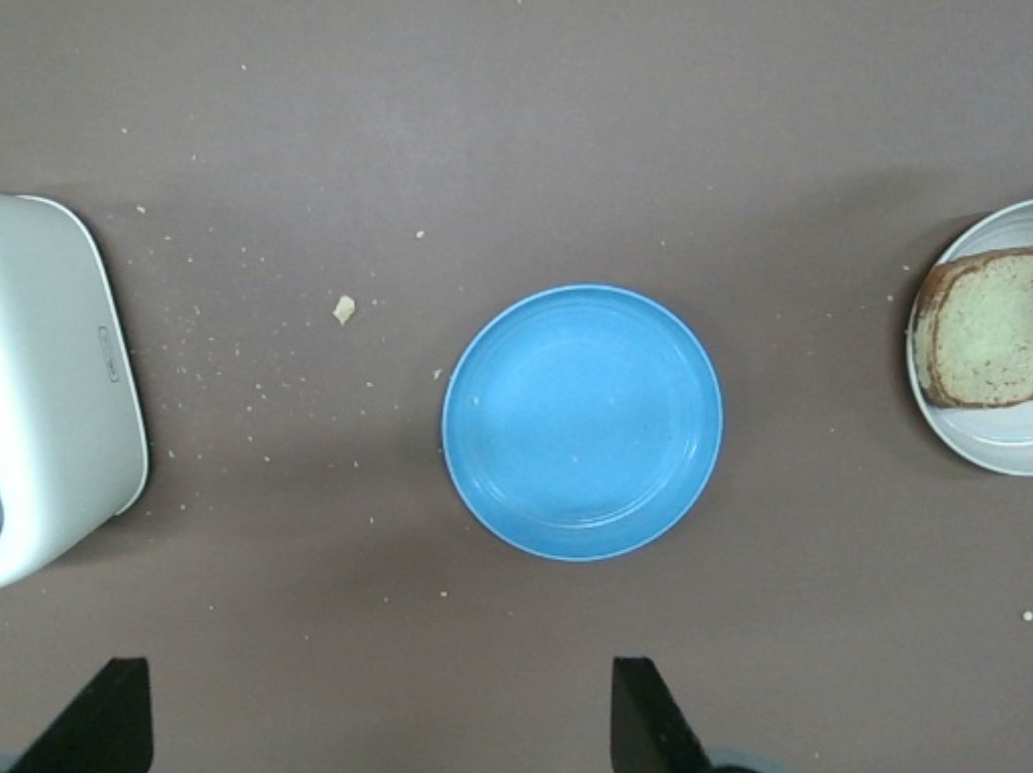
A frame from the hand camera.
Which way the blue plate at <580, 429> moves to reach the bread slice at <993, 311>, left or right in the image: right.
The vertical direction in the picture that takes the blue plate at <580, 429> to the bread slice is up.
